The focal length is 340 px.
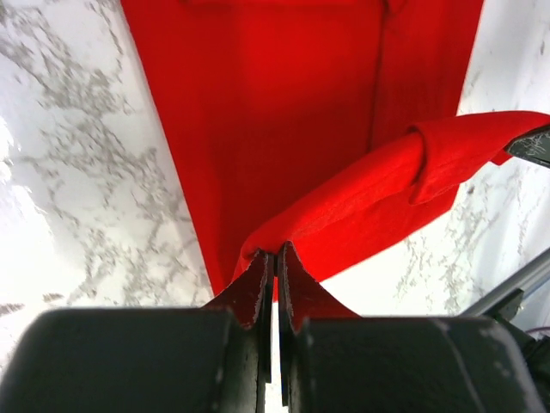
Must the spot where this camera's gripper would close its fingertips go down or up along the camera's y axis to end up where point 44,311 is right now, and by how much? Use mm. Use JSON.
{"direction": "down", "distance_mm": 37}

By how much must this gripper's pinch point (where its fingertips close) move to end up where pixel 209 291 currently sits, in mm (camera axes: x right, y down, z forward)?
(-48, 39, 85)

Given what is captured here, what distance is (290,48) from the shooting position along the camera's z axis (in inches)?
7.48

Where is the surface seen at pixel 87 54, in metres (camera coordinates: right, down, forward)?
(-0.085, -0.067, 0.146)

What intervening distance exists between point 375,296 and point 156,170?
26.3cm

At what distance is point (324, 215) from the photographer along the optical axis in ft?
0.511

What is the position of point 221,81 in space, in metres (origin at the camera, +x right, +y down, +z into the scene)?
(-0.030, -0.066, 0.174)

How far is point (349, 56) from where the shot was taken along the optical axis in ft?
0.693

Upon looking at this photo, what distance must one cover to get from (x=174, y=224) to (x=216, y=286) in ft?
0.189

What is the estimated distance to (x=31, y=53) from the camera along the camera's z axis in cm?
13.7

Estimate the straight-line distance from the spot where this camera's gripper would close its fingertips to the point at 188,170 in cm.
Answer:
7.5

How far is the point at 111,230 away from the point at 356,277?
221 millimetres

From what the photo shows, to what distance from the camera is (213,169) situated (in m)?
0.195

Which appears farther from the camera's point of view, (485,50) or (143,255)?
(485,50)

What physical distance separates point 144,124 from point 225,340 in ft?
0.518

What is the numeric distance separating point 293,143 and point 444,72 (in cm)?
14.2

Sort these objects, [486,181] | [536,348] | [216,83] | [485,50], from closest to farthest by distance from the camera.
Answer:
[216,83] < [485,50] < [486,181] < [536,348]

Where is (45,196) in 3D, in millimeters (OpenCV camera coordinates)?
(-112, -5, 160)

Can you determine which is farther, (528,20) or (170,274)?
(528,20)

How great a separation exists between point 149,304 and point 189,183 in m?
0.084

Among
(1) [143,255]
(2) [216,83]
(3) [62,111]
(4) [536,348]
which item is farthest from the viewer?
(4) [536,348]

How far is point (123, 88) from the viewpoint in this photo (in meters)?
0.159

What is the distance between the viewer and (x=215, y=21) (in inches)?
6.33

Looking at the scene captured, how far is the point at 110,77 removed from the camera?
0.506ft

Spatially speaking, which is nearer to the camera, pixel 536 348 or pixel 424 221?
pixel 424 221

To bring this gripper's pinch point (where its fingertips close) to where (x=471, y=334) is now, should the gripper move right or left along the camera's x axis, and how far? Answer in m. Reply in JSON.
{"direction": "right", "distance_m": 0.020}

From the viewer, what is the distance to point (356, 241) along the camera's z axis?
0.267 meters
